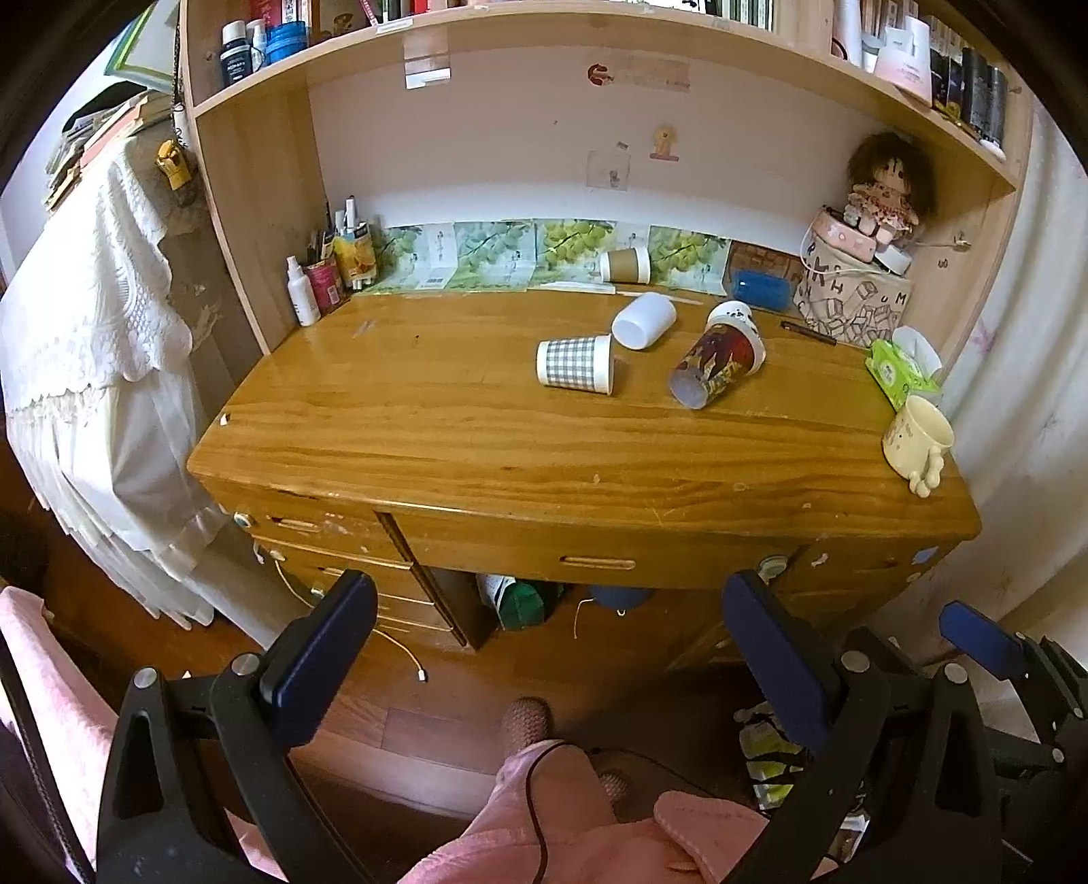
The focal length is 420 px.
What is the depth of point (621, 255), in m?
0.656
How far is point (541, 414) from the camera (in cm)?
47.6
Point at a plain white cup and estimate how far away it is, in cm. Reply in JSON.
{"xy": [647, 317], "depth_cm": 53.1}
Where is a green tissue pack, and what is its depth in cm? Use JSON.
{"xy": [897, 372], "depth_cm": 46.8}
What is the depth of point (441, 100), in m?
0.500
